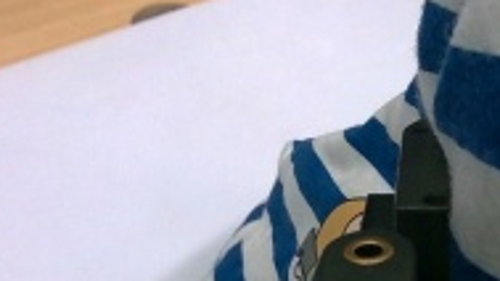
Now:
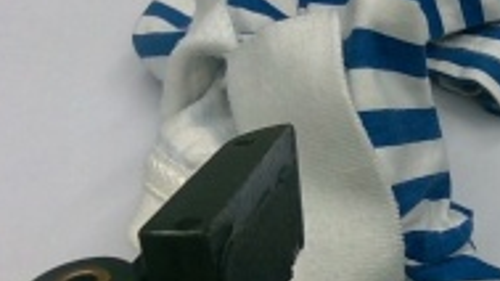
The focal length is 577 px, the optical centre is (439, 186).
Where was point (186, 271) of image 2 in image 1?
on the gripper
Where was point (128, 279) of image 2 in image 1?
on the gripper
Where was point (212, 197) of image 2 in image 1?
on the gripper
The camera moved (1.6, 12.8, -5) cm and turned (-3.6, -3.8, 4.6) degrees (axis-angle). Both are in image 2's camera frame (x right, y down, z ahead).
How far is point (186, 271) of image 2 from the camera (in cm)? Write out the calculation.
In image 1: it moves with the camera, so can't triangulate
Estimated depth ≈ 7.0 cm
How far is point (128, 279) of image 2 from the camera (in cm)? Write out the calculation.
In image 1: it moves with the camera, so can't triangulate
Estimated depth ≈ 7.0 cm
